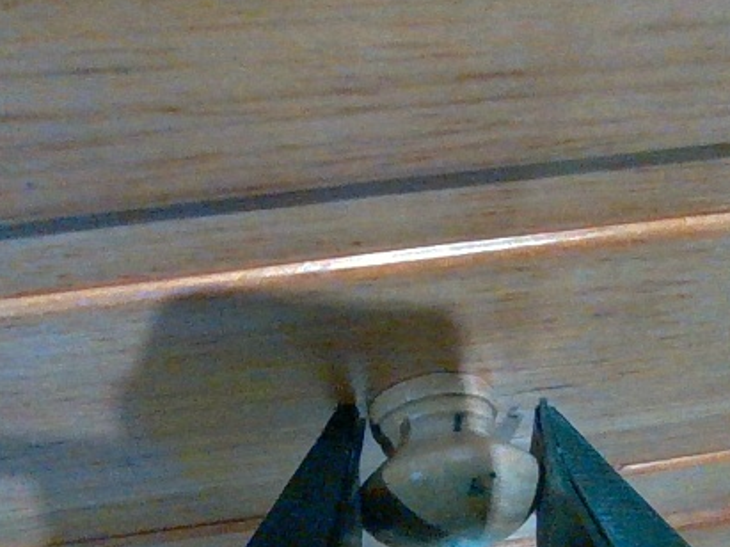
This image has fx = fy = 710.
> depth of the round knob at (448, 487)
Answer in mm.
85 mm
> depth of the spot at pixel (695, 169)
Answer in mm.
71 mm
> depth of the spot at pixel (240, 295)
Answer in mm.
77 mm
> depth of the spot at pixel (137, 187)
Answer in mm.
65 mm
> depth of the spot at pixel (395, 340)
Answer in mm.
87 mm
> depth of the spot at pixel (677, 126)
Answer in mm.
67 mm
